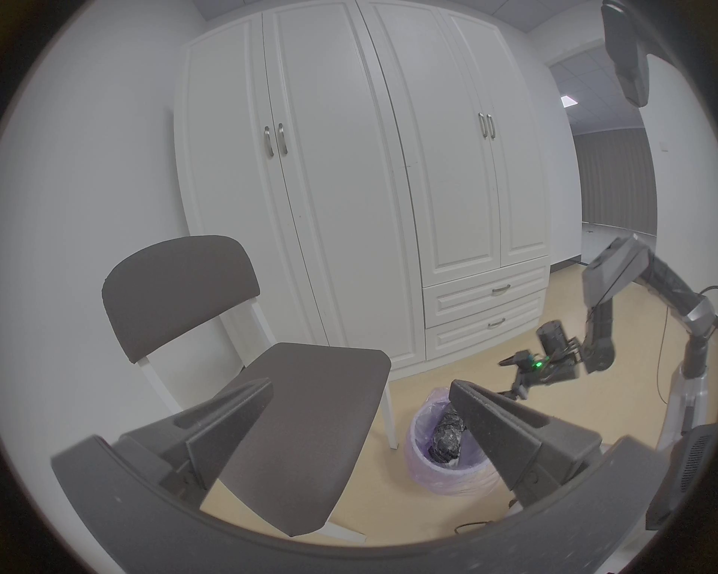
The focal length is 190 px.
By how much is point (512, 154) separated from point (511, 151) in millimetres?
15

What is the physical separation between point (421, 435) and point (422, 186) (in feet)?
2.470

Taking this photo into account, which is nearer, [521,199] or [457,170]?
[457,170]

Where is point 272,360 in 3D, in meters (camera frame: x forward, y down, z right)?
(0.476, 0.195, -0.232)

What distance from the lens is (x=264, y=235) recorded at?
0.593 m

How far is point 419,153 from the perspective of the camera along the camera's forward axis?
564 mm

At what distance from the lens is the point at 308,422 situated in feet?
0.936

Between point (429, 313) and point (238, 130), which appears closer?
point (238, 130)

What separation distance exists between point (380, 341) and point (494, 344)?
65.8 centimetres

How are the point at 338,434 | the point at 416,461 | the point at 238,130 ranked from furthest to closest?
the point at 238,130 → the point at 416,461 → the point at 338,434

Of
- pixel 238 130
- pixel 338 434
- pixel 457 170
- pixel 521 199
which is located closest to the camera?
pixel 338 434

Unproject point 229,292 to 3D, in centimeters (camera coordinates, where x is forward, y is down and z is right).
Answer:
(44.5, 1.0, -33.3)

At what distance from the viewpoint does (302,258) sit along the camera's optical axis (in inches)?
24.99

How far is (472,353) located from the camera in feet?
2.899

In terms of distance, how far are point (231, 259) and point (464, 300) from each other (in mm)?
857

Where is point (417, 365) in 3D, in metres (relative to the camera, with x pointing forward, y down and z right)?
(0.853, 0.362, 0.276)

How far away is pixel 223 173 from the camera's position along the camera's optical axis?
19.96 inches

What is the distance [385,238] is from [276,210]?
1.229 feet

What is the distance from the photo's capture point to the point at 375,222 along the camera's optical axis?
62.6cm

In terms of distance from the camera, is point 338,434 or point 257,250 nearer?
point 338,434

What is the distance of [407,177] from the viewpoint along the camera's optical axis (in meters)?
0.590

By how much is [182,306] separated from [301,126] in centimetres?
61.7

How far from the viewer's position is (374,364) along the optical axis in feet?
1.310
